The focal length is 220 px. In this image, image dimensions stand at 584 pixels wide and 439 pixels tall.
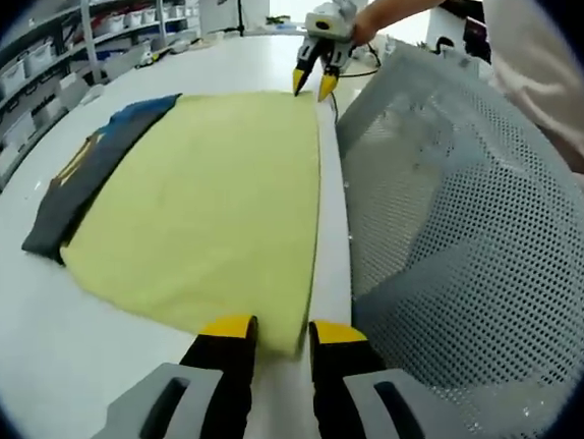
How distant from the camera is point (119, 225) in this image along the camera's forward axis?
6.01 inches

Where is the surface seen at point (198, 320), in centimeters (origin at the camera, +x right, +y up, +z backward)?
(-5.8, -6.3, -11.7)

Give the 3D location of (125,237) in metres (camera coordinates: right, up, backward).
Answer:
(-0.144, -0.015, -0.146)

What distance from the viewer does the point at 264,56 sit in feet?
1.89

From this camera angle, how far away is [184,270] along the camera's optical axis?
0.14 metres

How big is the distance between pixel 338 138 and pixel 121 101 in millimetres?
588

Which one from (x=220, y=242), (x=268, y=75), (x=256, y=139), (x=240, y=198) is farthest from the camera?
(x=268, y=75)

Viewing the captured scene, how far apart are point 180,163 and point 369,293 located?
0.714 feet

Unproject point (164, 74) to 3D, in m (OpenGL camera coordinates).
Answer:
(-0.428, 0.497, -0.516)

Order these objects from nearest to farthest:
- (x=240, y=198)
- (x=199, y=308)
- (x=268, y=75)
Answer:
(x=199, y=308) < (x=240, y=198) < (x=268, y=75)

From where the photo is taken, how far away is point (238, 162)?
0.21 meters

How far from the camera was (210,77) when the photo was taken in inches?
16.32

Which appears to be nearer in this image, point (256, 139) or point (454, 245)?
point (454, 245)

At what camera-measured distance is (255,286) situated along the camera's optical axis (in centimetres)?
13.4

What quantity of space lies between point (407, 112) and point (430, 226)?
0.12 meters

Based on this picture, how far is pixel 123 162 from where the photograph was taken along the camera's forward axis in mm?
208

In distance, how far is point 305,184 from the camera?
0.628 ft

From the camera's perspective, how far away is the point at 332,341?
0.08 meters

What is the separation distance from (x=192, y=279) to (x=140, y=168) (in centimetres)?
16.1

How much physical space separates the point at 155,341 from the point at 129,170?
197mm

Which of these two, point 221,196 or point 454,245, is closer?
point 454,245

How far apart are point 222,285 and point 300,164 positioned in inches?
5.32

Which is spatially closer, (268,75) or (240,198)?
(240,198)
